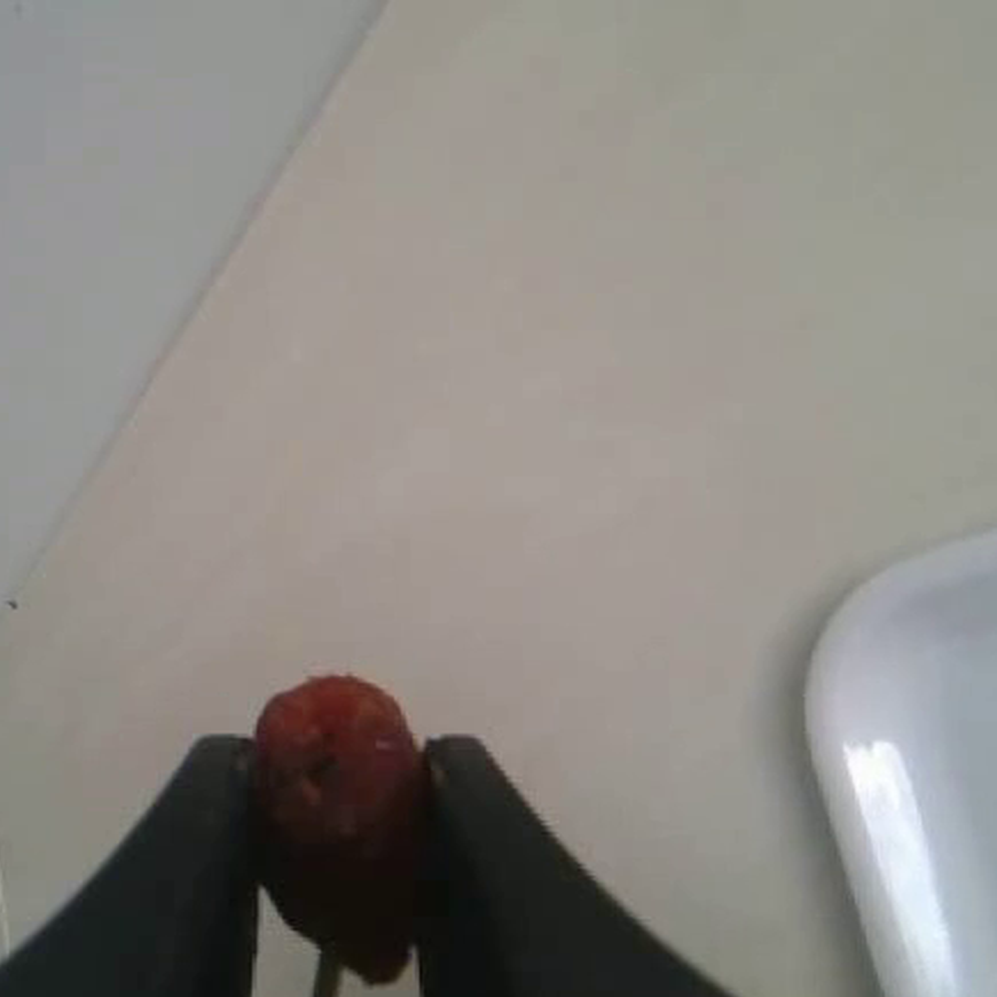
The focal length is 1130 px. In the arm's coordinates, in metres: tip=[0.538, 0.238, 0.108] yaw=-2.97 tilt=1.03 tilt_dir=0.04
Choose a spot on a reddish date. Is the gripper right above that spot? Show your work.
Reddish date: pixel (335, 812)
Going straight down, the gripper lands at: (987, 617)
Gap right in the picture ≈ 0.012 m (measured parallel to the ground, though from here the point appears left of the landing spot)
Gap up in the picture ≈ 0.007 m (measured parallel to the ground, though from here the point appears below the landing spot)
Picture right, in the arm's axes = (cos(yaw), sin(yaw)) = (cos(-2.97), sin(-2.97)) = (-0.985, -0.171)
Picture up, in the arm's axes = (-sin(yaw), cos(yaw)) = (0.171, -0.985)
Move = gap right * picture right + gap up * picture up = 0.012 * (-0.985, -0.171) + 0.007 * (0.171, -0.985) = (-0.011, -0.009) m
Goal = tip + move = (0.538, 0.238) + (-0.011, -0.009) = (0.527, 0.229) m
Distance to move = sqrt((-0.011)^2 + (-0.009)^2) = 0.014 m
Lined up (within 0.02 m)? 0.014 < 0.02, so yes
